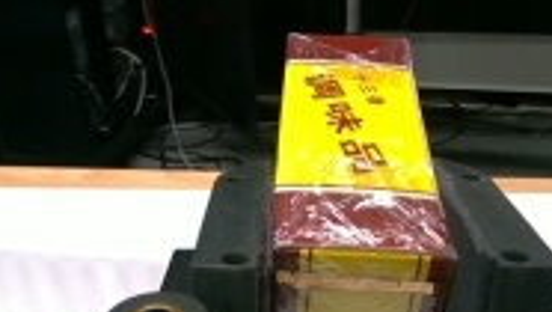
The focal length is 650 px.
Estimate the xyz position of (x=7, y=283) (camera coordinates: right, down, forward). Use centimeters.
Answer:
(-11.2, 5.3, 26.8)

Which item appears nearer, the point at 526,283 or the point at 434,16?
the point at 526,283

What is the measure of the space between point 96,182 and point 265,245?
1.548 feet

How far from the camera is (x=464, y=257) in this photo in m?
0.081

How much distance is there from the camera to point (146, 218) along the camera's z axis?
0.450 m

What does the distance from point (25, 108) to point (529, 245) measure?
1551mm

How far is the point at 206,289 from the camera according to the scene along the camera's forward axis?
75mm

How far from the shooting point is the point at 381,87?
12.1 cm

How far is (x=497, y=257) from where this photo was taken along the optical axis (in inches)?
2.92

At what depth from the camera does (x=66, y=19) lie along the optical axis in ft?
5.833

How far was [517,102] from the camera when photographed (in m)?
2.025

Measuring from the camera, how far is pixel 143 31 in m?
2.076

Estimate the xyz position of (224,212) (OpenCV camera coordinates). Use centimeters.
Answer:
(-0.7, 0.8, 8.9)

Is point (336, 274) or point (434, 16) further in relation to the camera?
point (434, 16)

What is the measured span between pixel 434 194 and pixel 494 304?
0.020 meters

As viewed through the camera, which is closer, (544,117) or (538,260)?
(538,260)

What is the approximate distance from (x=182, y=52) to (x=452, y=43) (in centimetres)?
80.3

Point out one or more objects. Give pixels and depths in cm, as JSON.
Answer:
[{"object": "box", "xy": [351, 265], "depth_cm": 8.1}]
